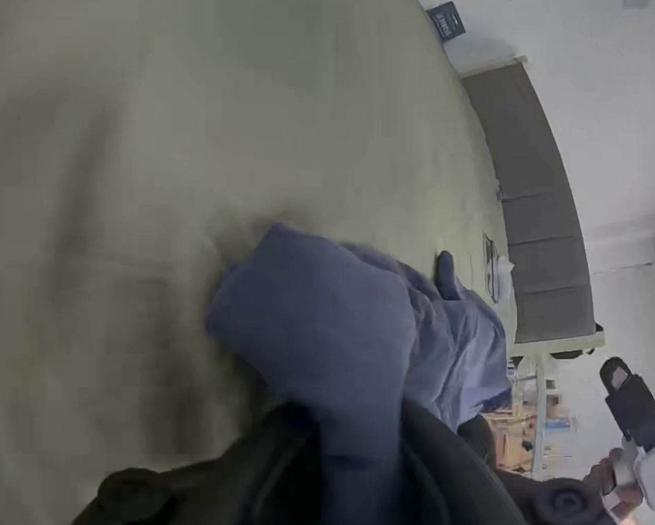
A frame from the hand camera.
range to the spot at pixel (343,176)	6.5 in.
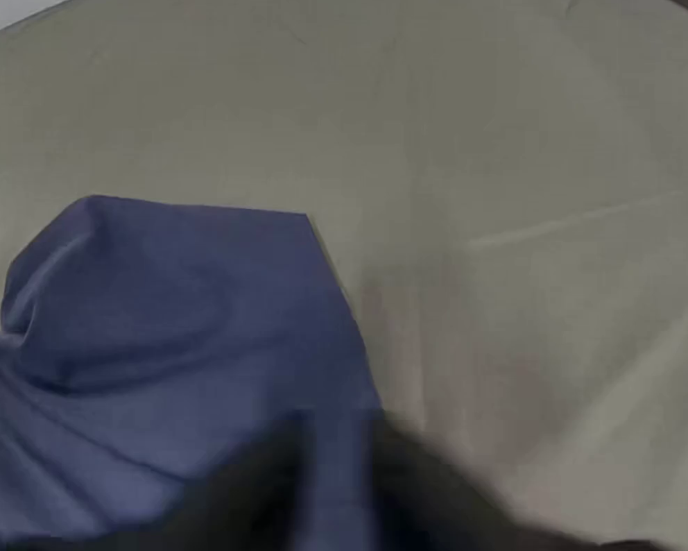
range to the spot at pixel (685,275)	6.5 in.
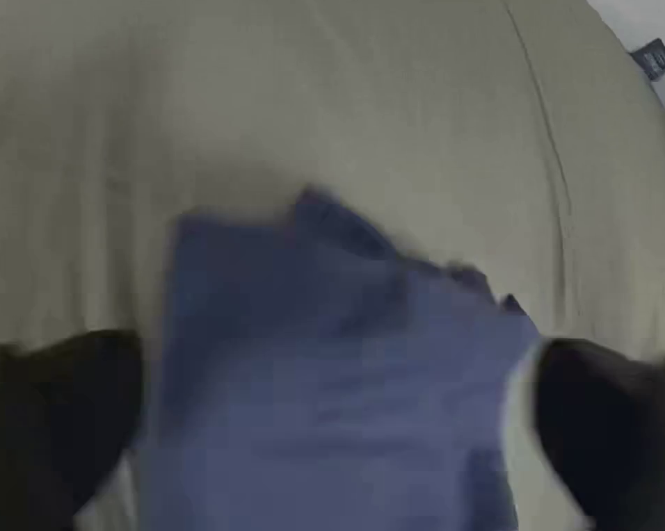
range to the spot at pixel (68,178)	5.8 in.
